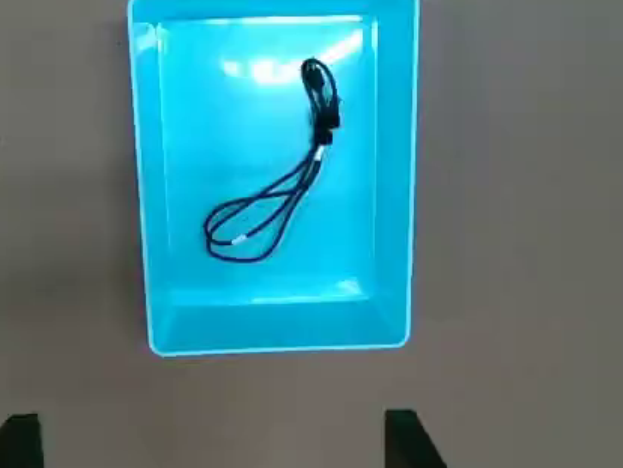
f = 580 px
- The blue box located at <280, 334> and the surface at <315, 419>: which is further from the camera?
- The farther one is the surface at <315, 419>.
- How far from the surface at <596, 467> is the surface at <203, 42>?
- About 659 millimeters.
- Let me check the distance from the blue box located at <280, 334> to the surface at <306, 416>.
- Around 145 millimeters.
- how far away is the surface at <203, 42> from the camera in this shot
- Estimated at 560 millimeters.
